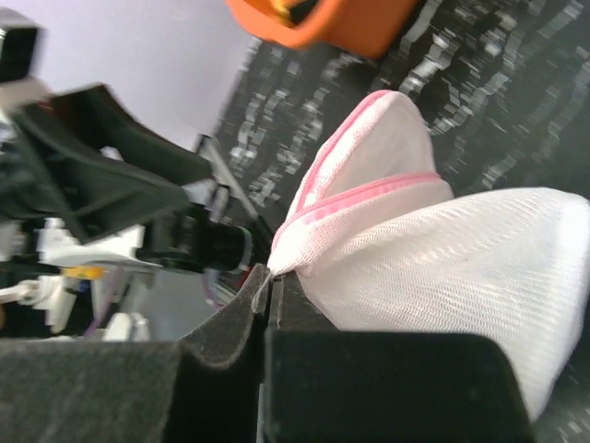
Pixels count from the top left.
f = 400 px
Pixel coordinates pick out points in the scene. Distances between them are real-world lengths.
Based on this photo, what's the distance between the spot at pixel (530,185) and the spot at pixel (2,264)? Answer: Roughly 629 mm
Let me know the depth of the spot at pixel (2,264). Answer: Roughly 540 mm
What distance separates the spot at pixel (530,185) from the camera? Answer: Roughly 282 mm
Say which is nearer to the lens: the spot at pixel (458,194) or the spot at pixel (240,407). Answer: The spot at pixel (240,407)
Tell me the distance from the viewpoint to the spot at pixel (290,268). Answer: Roughly 135 mm
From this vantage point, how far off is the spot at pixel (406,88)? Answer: Roughly 391 mm
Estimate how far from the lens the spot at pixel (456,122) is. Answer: Roughly 339 mm
